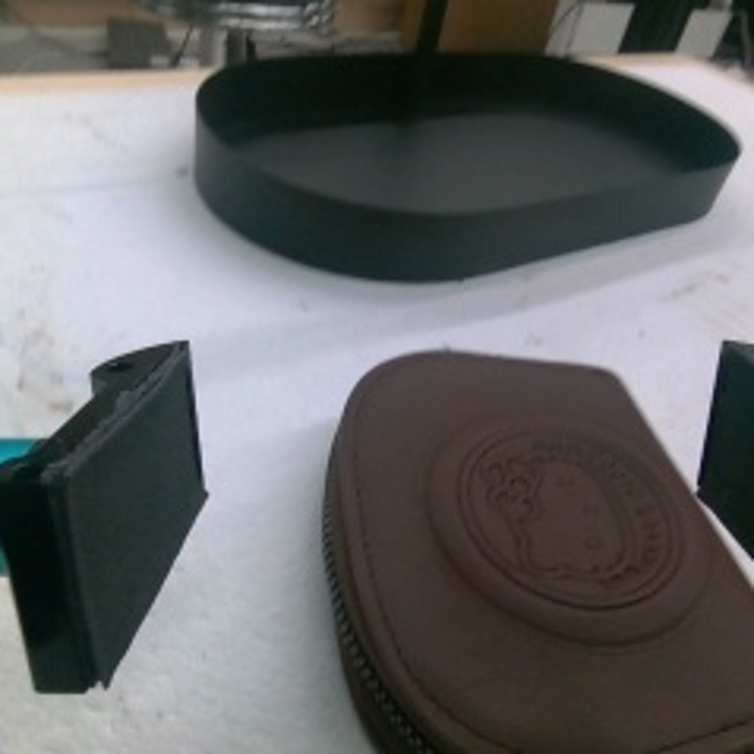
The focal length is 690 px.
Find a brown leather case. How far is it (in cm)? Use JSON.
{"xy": [556, 626], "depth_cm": 12.6}
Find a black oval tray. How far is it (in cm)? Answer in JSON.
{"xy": [399, 165], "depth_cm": 33.0}
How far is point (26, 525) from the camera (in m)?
0.067
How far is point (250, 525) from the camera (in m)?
0.165
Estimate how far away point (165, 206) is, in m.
0.267
